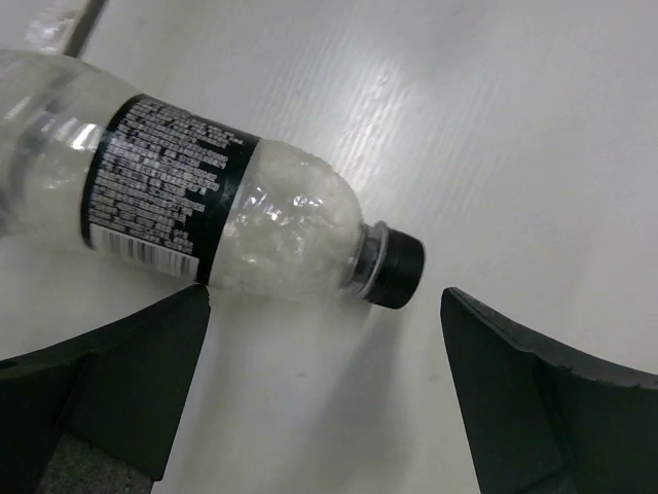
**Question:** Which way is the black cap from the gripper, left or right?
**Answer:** right

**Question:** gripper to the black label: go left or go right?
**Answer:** left

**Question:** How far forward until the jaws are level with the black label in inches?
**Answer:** around 0.6 inches

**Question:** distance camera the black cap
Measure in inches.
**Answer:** around 5.9 inches

